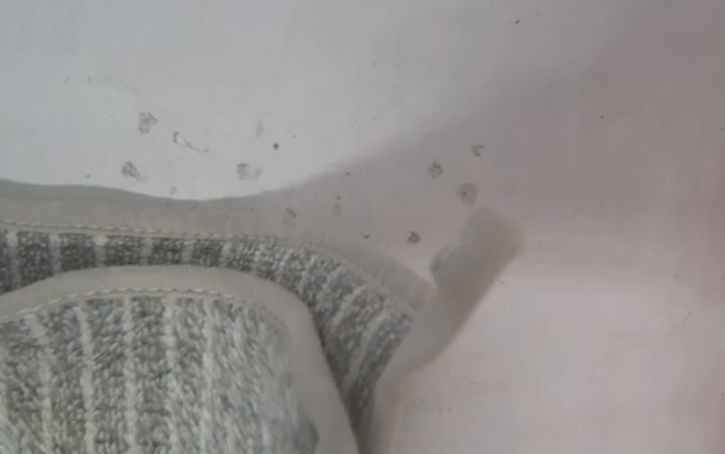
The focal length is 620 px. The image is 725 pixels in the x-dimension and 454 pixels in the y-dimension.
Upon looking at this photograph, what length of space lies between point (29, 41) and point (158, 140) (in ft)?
0.141

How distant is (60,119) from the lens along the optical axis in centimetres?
16.7

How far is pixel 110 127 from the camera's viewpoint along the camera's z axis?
167mm

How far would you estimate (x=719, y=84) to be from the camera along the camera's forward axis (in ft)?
0.518

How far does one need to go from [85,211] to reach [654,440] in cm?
16.5

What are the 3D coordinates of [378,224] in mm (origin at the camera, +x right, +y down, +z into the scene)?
(4, -1, 166)

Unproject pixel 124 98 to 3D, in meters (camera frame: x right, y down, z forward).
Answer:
(-0.064, -0.032, 0.166)

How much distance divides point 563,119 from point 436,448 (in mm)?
90

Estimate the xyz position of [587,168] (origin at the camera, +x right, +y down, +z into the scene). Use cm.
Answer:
(5.9, -1.4, 16.2)

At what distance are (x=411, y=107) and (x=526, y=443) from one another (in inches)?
3.59

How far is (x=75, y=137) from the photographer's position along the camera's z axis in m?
0.167

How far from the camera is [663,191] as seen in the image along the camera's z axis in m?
0.161

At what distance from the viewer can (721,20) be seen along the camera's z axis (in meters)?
0.156

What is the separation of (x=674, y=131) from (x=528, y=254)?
0.047 meters

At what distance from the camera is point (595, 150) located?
16.1cm

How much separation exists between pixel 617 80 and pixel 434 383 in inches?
3.49

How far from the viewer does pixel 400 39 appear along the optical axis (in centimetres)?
16.1

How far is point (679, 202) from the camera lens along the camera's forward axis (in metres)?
0.162
